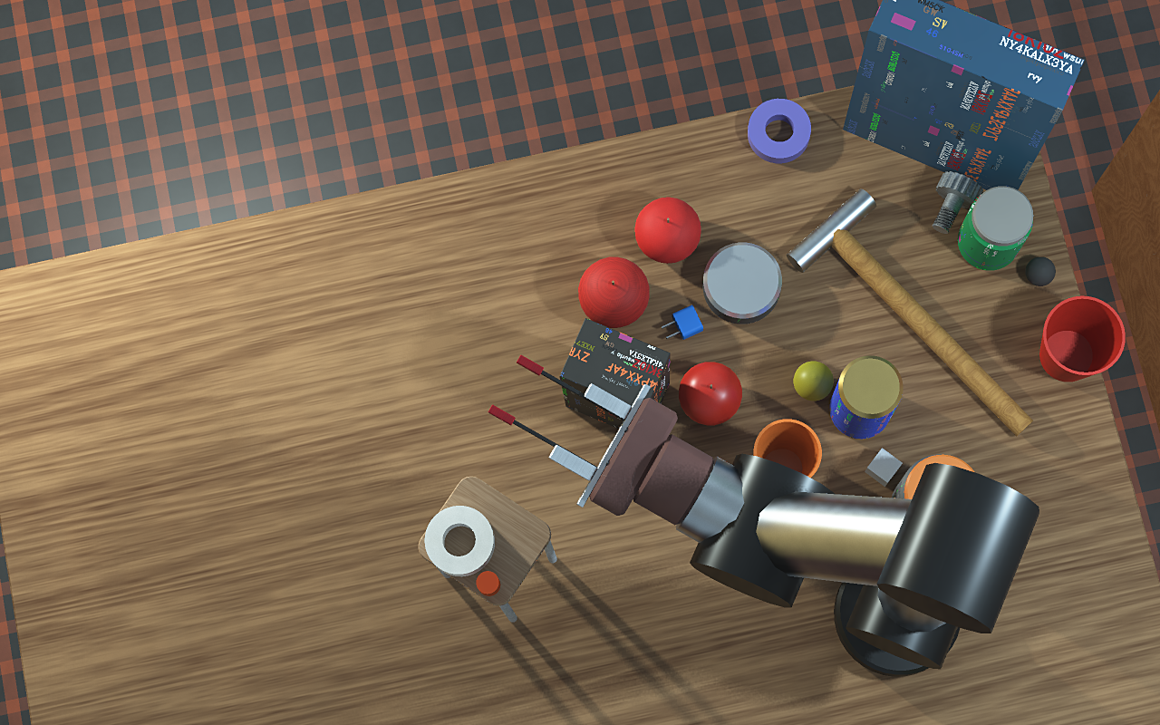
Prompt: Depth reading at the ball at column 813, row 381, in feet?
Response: 7.3 feet.

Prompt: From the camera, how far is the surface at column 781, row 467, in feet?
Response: 6.1 feet.

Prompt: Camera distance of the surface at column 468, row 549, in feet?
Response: 6.7 feet.

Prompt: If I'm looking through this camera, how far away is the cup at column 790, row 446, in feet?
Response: 7.4 feet.

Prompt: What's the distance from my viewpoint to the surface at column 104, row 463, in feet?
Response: 7.5 feet.

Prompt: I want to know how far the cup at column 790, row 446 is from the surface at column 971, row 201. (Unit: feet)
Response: 1.1 feet.

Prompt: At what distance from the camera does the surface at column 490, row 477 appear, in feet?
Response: 7.4 feet.

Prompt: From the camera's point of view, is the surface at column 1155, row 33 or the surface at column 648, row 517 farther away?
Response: The surface at column 1155, row 33.

